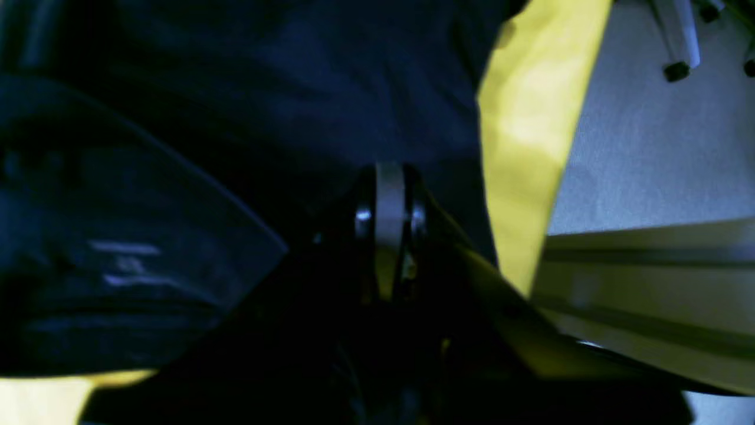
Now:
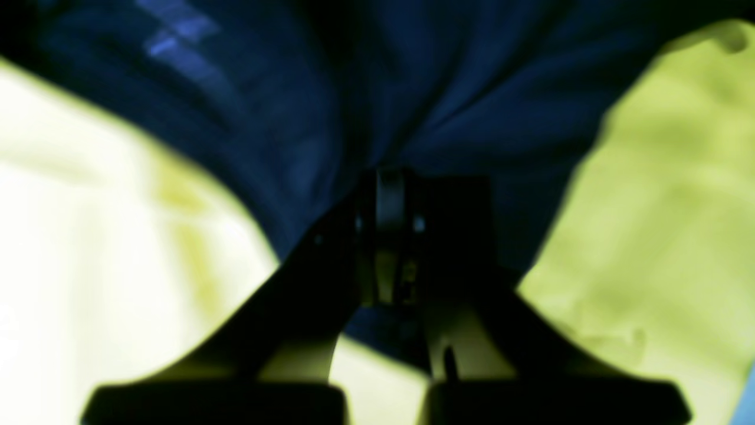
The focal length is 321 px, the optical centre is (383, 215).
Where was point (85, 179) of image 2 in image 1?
out of view
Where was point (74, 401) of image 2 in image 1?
out of view
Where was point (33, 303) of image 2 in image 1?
out of view
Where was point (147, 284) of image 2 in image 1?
out of view
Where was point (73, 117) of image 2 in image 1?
out of view
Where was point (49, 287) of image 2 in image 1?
out of view
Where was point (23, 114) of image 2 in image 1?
out of view
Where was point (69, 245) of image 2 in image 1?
out of view
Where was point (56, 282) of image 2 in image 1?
out of view
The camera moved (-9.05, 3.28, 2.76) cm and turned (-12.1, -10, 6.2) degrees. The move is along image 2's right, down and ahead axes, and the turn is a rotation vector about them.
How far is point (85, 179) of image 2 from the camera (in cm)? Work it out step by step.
Match in image 1: out of view, so can't triangulate
Depth by eye ≈ 13.2 cm
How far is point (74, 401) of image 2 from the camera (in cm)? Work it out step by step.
Match in image 1: out of view, so can't triangulate
Depth by eye ≈ 14.2 cm
